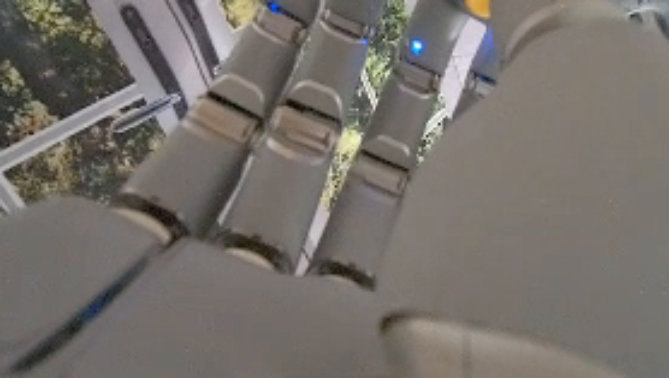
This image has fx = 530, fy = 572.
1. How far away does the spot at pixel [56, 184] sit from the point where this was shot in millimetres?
454 mm
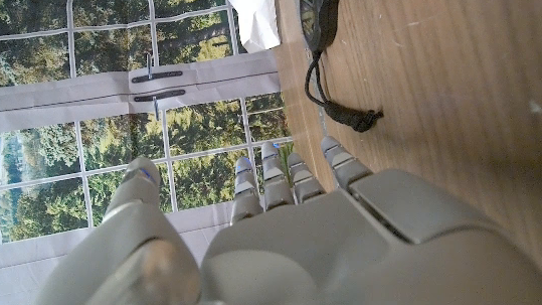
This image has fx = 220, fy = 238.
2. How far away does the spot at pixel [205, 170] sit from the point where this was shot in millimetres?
529 mm
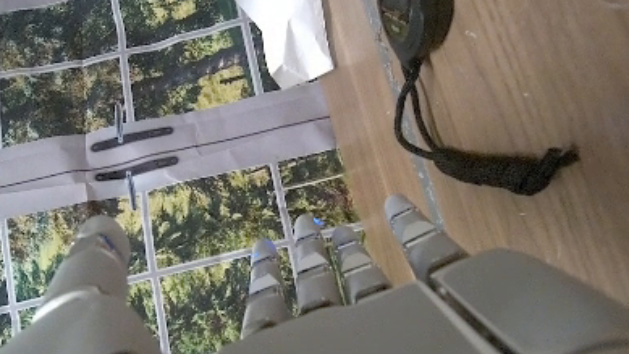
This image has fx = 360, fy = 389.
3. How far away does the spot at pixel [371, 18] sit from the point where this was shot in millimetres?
308 mm
